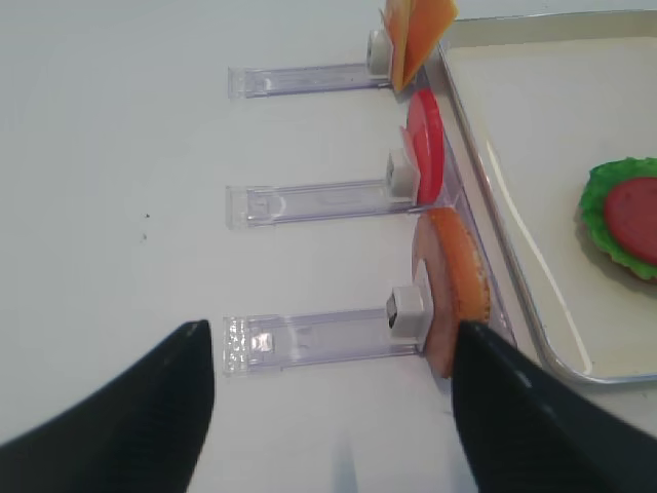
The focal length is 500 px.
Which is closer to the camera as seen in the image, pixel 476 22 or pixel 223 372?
pixel 223 372

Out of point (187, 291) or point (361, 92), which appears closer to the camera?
point (187, 291)

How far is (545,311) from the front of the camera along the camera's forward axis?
0.332 metres

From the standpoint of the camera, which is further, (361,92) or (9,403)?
(361,92)

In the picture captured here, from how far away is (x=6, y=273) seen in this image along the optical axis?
385mm

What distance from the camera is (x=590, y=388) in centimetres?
29.8

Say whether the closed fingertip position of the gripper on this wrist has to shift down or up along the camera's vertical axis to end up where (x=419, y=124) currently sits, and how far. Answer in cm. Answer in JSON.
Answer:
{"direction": "up", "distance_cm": 9.9}

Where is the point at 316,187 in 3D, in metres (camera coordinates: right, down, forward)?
(-0.011, -0.030, 0.413)

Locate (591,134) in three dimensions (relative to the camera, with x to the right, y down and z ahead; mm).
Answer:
(218, -74, 422)

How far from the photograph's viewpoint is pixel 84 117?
1.562ft

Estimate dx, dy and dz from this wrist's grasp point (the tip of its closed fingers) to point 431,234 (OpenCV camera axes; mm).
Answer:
(57, -21, 164)

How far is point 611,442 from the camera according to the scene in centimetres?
7.0

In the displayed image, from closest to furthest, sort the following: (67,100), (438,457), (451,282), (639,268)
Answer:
1. (451,282)
2. (438,457)
3. (639,268)
4. (67,100)

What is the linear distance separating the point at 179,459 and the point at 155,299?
11.21 inches

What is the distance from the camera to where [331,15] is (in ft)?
1.815

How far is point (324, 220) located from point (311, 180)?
0.044 m

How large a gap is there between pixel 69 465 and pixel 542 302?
0.325 metres

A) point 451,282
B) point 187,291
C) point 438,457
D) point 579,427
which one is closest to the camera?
point 579,427

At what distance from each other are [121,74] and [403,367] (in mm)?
398

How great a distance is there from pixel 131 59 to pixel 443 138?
35.0 centimetres

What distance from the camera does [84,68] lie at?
1.693ft

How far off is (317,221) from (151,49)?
28.5 centimetres

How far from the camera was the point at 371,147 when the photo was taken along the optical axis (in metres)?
0.438

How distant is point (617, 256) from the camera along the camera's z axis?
0.332m

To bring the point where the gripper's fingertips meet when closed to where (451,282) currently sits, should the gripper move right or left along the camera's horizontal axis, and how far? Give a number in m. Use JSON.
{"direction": "right", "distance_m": 0.061}

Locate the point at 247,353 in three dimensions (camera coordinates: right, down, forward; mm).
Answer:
(-54, 87, 336)

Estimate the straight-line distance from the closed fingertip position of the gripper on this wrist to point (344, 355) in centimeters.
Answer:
21.7
